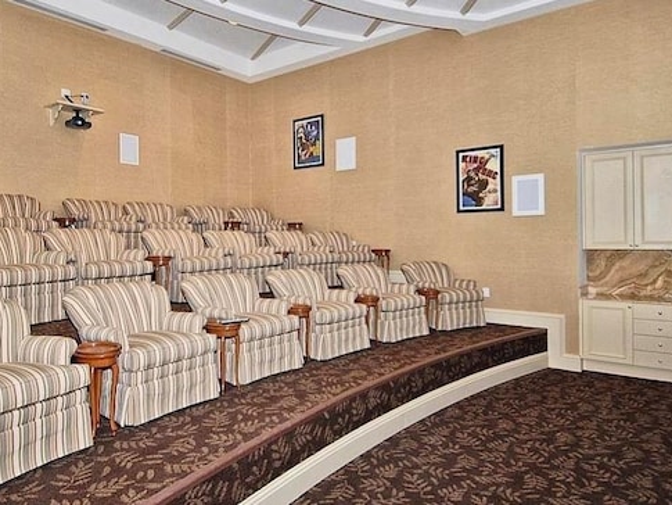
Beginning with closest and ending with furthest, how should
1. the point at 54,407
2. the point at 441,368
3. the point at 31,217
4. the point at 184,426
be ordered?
the point at 54,407, the point at 184,426, the point at 441,368, the point at 31,217

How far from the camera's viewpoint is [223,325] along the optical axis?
407cm

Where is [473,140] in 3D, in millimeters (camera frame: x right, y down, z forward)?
(1771, -1447, 7293)

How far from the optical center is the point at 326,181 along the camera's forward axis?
8810 mm

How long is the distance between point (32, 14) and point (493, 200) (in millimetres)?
6208

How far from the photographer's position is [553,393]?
546 cm

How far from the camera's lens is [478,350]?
5570mm

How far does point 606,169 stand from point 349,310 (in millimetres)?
3425

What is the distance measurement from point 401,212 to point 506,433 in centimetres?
416

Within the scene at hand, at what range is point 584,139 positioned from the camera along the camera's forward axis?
6.48 meters

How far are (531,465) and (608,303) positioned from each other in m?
3.09

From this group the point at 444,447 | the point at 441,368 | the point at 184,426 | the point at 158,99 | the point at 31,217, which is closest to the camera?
the point at 184,426

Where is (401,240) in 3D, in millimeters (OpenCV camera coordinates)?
(922, -168, 7964)

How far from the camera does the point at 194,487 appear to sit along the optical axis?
2.54 meters

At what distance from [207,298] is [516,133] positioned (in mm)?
4410

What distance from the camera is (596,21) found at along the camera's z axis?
640cm

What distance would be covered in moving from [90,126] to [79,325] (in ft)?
14.2

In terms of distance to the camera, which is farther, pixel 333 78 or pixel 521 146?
pixel 333 78

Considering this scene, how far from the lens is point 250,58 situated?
9276 millimetres

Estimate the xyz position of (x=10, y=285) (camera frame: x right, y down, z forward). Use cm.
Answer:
(-280, 28, 460)

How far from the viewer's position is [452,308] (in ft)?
21.7

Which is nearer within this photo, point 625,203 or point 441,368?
point 441,368

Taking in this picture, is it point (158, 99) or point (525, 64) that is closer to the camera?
point (525, 64)
